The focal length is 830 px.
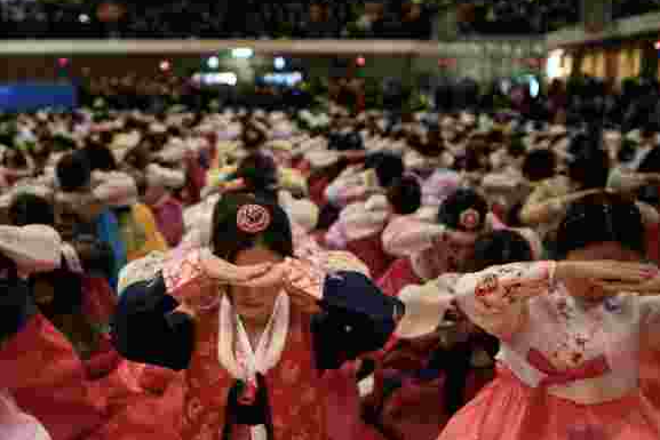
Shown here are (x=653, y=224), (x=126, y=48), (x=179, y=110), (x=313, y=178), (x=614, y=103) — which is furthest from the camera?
(x=126, y=48)

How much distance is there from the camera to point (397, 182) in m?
4.46

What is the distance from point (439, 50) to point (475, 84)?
3966mm

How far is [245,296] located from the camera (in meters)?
2.10

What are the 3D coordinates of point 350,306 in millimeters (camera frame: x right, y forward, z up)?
(48, 2038, -213)

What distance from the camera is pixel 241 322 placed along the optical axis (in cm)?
210

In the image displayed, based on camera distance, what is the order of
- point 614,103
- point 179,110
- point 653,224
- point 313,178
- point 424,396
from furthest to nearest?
point 179,110
point 614,103
point 313,178
point 653,224
point 424,396

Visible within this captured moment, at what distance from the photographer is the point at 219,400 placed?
6.88 feet

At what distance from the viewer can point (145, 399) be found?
2979mm

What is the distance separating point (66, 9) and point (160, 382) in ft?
76.3

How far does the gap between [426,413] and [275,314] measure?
1.30 meters

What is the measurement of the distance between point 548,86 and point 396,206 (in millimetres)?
15649

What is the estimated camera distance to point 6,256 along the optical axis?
264 cm

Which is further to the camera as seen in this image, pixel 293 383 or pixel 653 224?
pixel 653 224

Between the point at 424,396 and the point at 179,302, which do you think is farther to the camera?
the point at 424,396

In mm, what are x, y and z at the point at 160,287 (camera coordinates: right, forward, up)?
(-423, 2035, -169)

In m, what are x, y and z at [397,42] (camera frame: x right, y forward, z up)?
(1.91, 24.57, 5.13)

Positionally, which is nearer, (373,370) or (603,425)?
(603,425)

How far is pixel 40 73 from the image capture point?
25504mm

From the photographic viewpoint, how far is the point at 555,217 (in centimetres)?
379

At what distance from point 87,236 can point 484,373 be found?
2.05 m

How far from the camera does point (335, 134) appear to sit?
9.67 meters

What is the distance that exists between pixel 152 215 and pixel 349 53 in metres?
20.3
